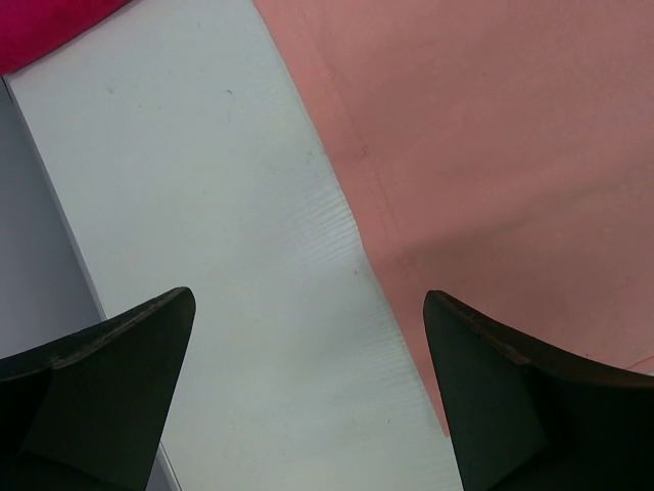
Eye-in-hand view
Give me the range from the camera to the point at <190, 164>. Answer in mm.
The camera is 296 millimeters from the point at <190, 164>.
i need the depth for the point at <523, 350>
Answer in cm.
Somewhere near 9 centimeters.
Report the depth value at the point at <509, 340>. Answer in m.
About 0.10 meters from the camera.
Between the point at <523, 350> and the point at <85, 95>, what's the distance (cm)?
Looks like 37 centimeters.
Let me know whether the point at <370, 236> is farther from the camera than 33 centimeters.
no
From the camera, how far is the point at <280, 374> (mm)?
Somewhere near 288 millimeters.
